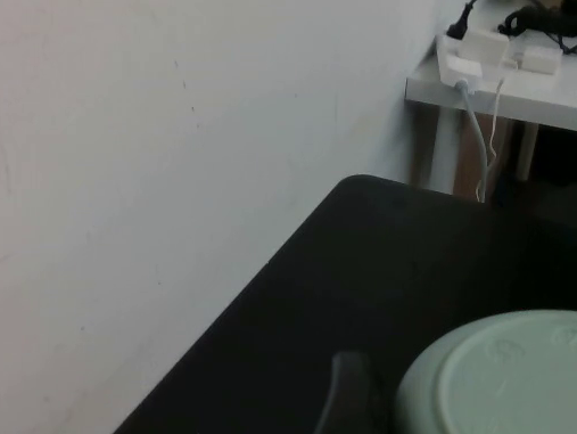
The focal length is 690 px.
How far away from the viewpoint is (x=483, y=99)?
92.2cm

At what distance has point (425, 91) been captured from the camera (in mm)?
933

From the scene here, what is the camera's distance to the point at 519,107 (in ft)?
2.98

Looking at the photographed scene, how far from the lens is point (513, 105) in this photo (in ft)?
2.98
